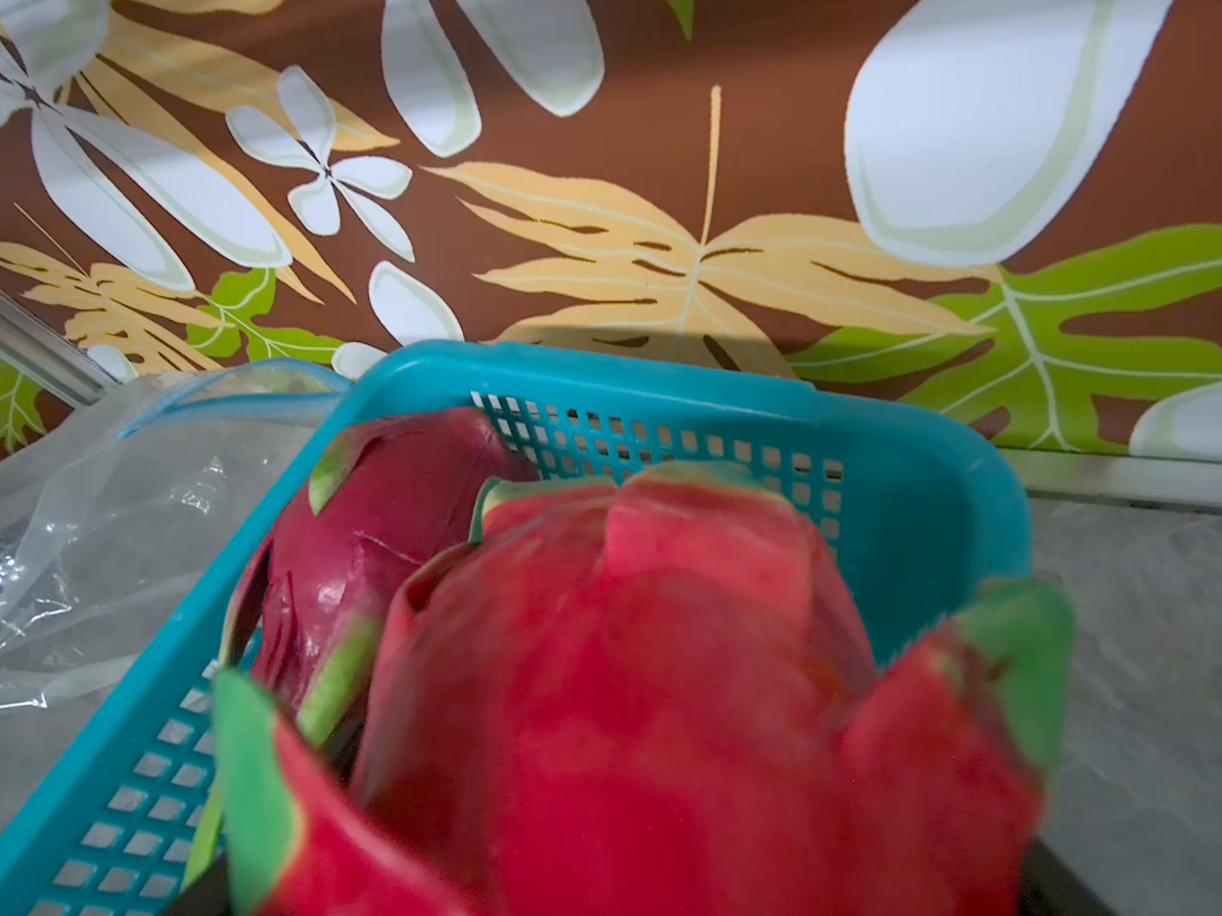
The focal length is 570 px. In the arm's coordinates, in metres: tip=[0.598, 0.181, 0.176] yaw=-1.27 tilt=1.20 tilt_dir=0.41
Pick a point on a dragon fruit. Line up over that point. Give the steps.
Dragon fruit: pixel (399, 476)
Spot straight below the gripper: (746, 874)
Offset right in the image ≈ -0.091 m
Offset up in the image ≈ 0.094 m
Image right, in the arm's axes = (cos(yaw), sin(yaw)) = (cos(-1.27), sin(-1.27)) = (0.296, -0.955)
Image up, in the arm's axes = (-sin(yaw), cos(yaw)) = (0.955, 0.296)
Move = offset right · image right + offset up · image up = -0.091 · (0.296, -0.955) + 0.094 · (0.955, 0.296) = (0.063, 0.115) m
Target = tip + move = (0.598, 0.181) + (0.063, 0.115) = (0.661, 0.296) m
Length of the move = √(0.063² + 0.115²) = 0.131 m
Already lined up (within 0.02 m)? 0.131 ≥ 0.02, so no
